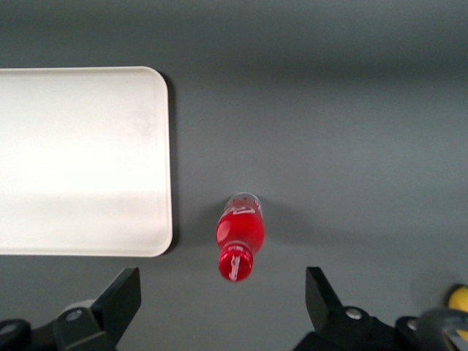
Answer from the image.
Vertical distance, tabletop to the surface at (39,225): 0 millimeters
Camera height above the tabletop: 395 millimeters
